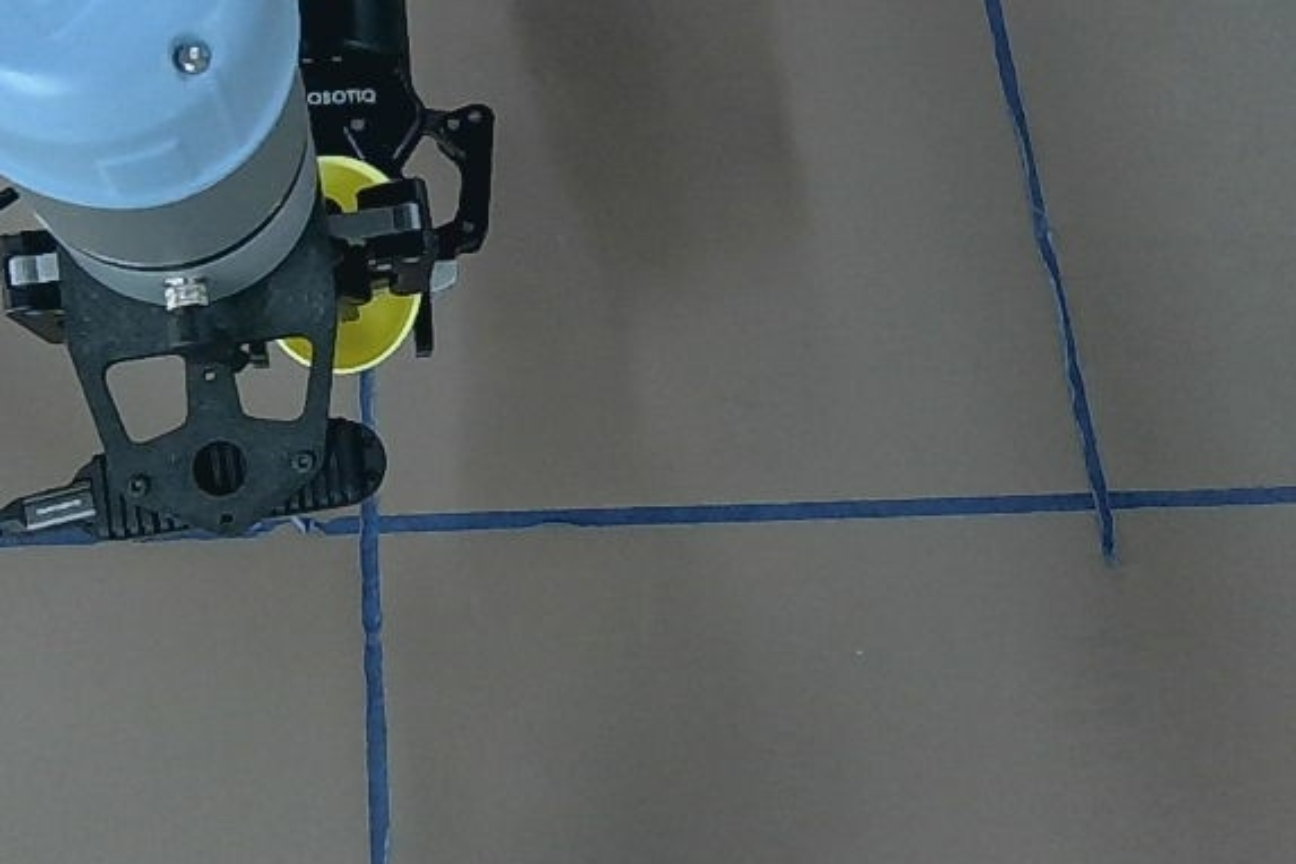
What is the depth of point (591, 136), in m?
0.940
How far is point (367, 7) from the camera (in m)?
0.645
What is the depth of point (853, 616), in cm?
82.6
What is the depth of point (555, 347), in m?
0.885
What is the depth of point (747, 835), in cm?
77.9
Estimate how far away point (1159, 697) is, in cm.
81.4
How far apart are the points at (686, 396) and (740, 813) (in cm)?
22.6
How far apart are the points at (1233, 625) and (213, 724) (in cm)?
54.1
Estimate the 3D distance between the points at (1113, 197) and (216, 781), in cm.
61.7
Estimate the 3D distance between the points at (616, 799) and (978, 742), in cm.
19.1
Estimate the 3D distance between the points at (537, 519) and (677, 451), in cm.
8.7
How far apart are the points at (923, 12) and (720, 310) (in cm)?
25.8
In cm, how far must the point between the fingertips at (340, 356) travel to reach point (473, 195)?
8.7
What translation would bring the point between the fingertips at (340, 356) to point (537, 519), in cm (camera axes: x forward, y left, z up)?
19.1, -8.9, -9.0
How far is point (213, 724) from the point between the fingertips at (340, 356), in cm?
24.4
